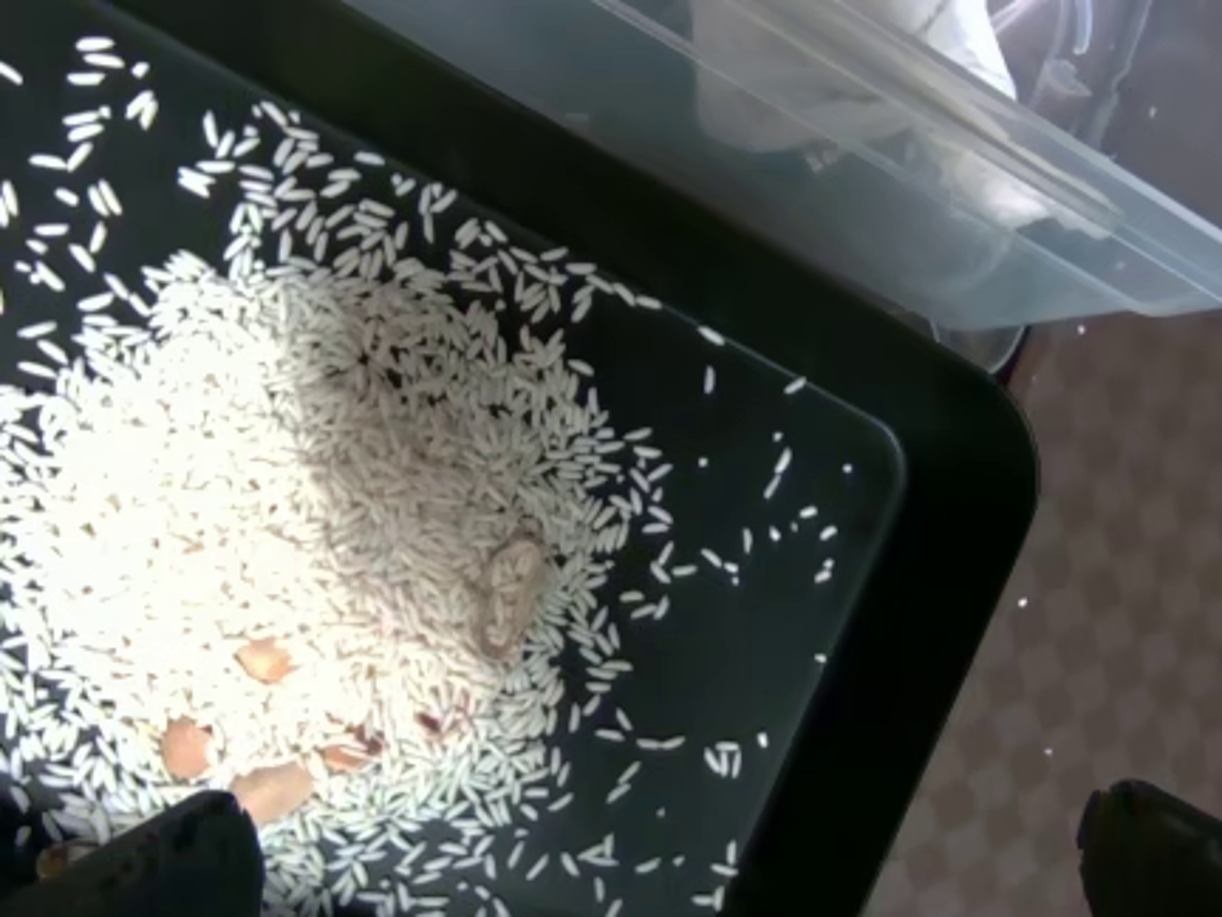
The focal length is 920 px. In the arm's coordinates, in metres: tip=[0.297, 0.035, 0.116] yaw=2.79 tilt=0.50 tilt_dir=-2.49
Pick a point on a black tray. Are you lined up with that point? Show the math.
Black tray: at (306, 52)
Where the gripper would land: (508, 637)
Gap right in the image ~ -0.043 m
Gap up in the image ~ 0.122 m
Image right, in the arm's axes = (cos(yaw), sin(yaw)) = (cos(2.79), sin(2.79)) = (-0.939, 0.344)
Image up, in the arm's axes = (-sin(yaw), cos(yaw)) = (-0.344, -0.939)
Move = gap right * image right + gap up * image up = -0.043 * (-0.939, 0.344) + 0.122 * (-0.344, -0.939) = (-0.002, -0.129) m
Target = tip + move = (0.297, 0.035) + (-0.002, -0.129) = (0.295, -0.094) m
Distance to move = sqrt((-0.002)**2 + (-0.129)**2) = 0.129 m
Lined up (within 0.02 m)? 0.129 >= 0.02, so no
